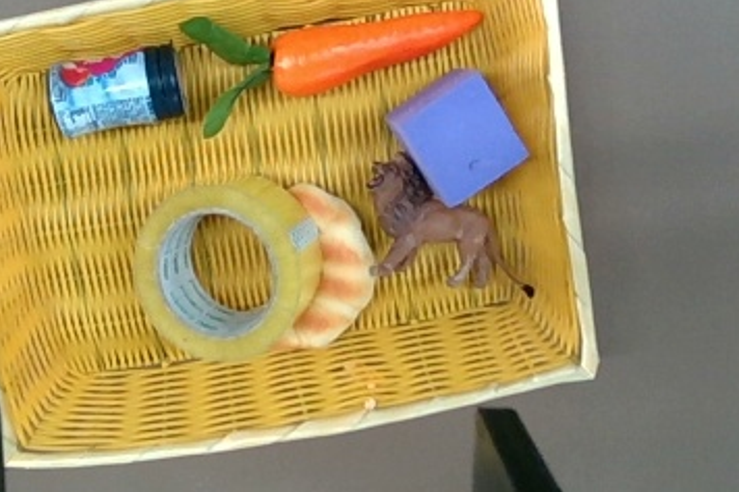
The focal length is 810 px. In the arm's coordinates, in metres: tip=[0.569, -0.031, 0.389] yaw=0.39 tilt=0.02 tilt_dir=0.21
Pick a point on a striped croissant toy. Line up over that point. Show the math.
Striped croissant toy: pixel (339, 266)
Where the gripper would land: (265, 154)
Gap right in the image ≈ 0.047 m
Gap up in the image ≈ -0.070 m
Image right, in the arm's axes = (cos(yaw), sin(yaw)) = (cos(0.39), sin(0.39)) = (0.925, 0.380)
Image up, in the arm's axes = (-sin(yaw), cos(yaw)) = (-0.380, 0.925)
Move = gap right × image right + gap up × image up = 0.047 × (0.925, 0.380) + (-0.070) × (-0.380, 0.925) = (0.070, -0.047) m
Goal = tip + move = (0.569, -0.031) + (0.070, -0.047) = (0.639, -0.078) m
Distance to move = √(0.070² + (-0.047)²) = 0.084 m
Lined up before the move (within 0.02 m)? 0.084 ≥ 0.02, so no
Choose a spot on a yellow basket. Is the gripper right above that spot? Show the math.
Yellow basket: pixel (256, 387)
Where the gripper would land: (265, 154)
Gap right in the image ≈ -0.009 m
Gap up in the image ≈ -0.156 m
Image right, in the arm's axes = (cos(yaw), sin(yaw)) = (cos(0.39), sin(0.39)) = (0.925, 0.380)
Image up, in the arm's axes = (-sin(yaw), cos(yaw)) = (-0.380, 0.925)
Move = gap right × image right + gap up × image up = -0.009 × (0.925, 0.380) + (-0.156) × (-0.380, 0.925) = (0.051, -0.148) m
Goal = tip + move = (0.569, -0.031) + (0.051, -0.148) = (0.620, -0.179) m
Distance to move = √(0.051² + (-0.148)²) = 0.157 m
Lined up (within 0.02 m)? 0.157 ≥ 0.02, so no
